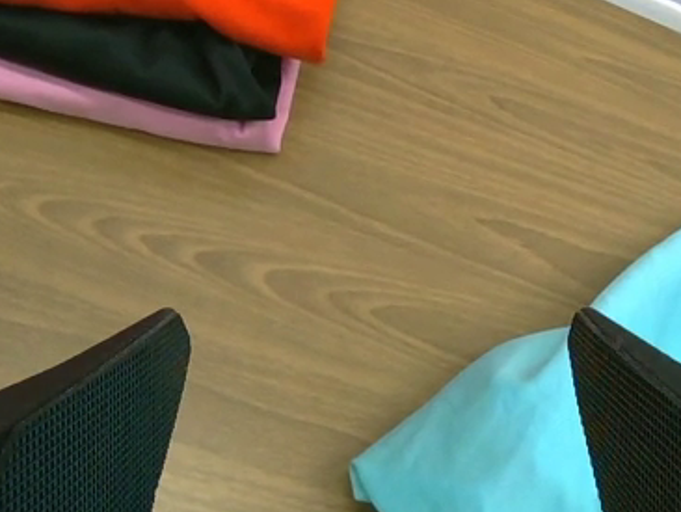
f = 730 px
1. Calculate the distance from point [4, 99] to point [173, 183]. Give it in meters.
approx 0.092 m
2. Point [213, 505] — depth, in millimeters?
Looks like 321 mm.
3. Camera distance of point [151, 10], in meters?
It's about 0.348 m away.
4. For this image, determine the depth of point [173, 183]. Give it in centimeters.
Close to 38.5 cm.
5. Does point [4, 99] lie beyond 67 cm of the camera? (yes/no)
No.
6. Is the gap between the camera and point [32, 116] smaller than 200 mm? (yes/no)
No.
